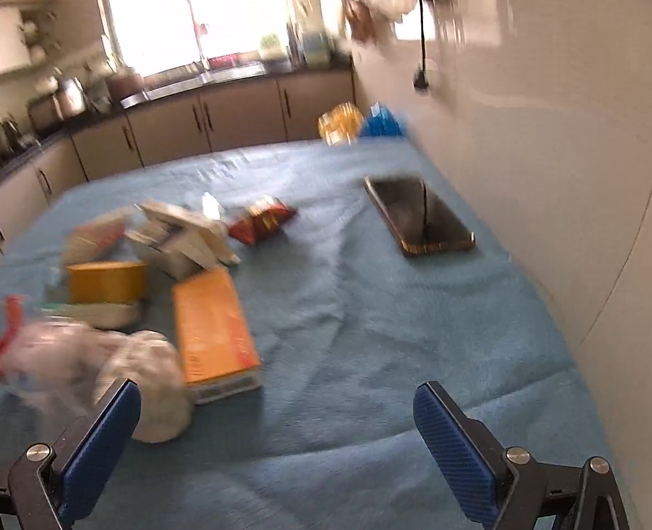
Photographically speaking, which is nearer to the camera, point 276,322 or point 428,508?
point 428,508

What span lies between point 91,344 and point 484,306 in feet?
0.991

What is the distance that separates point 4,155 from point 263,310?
191.6 centimetres

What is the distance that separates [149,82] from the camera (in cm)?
161.6

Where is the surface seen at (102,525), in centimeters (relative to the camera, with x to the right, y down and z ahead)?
(-12.3, 15.2, 11.7)

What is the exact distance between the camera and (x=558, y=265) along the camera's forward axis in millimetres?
371

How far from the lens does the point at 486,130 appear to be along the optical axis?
1.612 feet

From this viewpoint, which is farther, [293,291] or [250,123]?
[250,123]

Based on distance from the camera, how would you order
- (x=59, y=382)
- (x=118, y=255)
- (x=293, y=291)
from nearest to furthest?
1. (x=59, y=382)
2. (x=293, y=291)
3. (x=118, y=255)

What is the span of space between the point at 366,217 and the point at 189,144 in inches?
53.48

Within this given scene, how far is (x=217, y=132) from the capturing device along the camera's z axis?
141.5 cm

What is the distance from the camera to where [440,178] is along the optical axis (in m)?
0.446

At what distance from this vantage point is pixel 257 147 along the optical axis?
1487 millimetres

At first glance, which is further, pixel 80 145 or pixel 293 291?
pixel 80 145

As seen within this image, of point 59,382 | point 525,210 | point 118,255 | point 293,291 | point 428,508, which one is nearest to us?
point 428,508

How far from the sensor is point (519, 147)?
415 mm

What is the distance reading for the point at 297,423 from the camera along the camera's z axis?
0.605 feet

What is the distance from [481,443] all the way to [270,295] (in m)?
0.224

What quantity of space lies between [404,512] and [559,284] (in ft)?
1.220

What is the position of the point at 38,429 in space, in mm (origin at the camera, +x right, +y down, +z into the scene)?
(-213, 124, 161)

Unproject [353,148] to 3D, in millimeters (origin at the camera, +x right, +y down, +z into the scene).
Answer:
(52, -199, 555)

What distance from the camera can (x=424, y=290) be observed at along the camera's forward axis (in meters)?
0.273

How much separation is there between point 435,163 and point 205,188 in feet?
1.725
